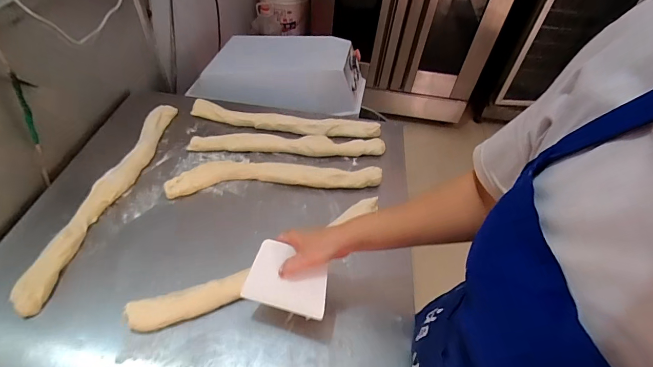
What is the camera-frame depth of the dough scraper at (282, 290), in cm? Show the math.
Edges: (246, 277), (325, 302)
Actual size across the view ≈ 13.1 cm
Size in the image = √((325 - 246)² + (302 - 277)²) = 83 px
Focal length ≈ 340 px
Distance = focal length × actual size / size in the image = 340 × 13.1 / 83 = 53.7 cm
